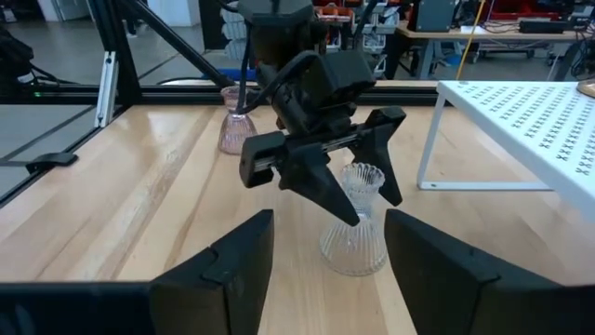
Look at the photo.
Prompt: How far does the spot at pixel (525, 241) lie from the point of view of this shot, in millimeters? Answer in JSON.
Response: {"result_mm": 313}

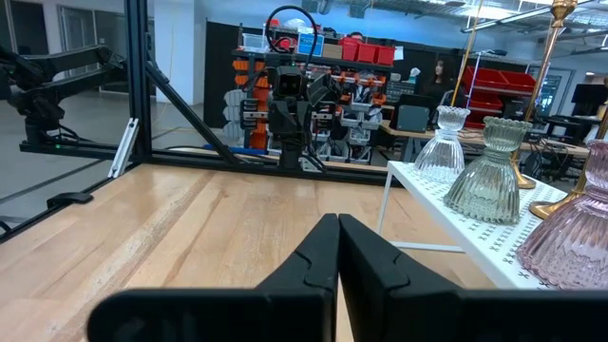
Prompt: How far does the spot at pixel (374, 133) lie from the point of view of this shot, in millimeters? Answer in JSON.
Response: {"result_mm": 2398}

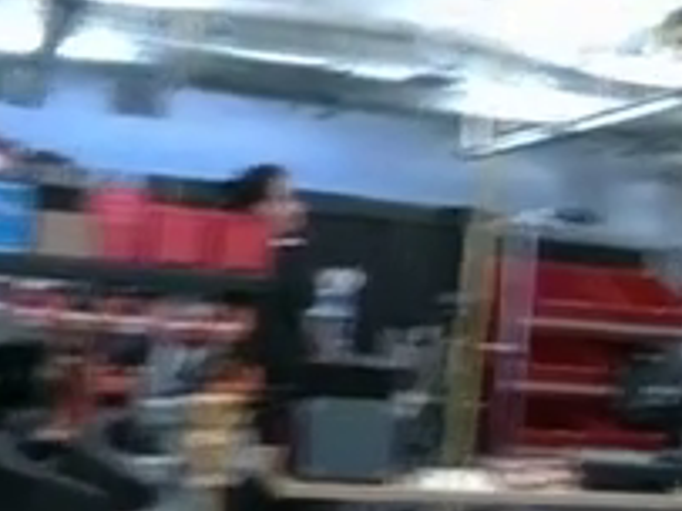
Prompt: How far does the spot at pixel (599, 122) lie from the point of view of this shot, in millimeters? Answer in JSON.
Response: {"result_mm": 5453}

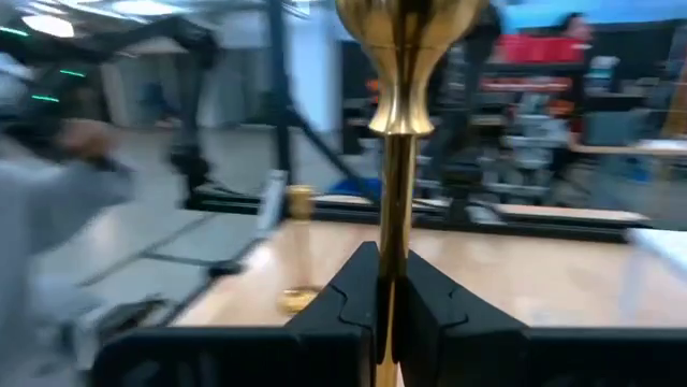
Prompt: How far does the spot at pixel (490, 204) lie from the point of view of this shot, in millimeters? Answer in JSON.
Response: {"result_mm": 732}

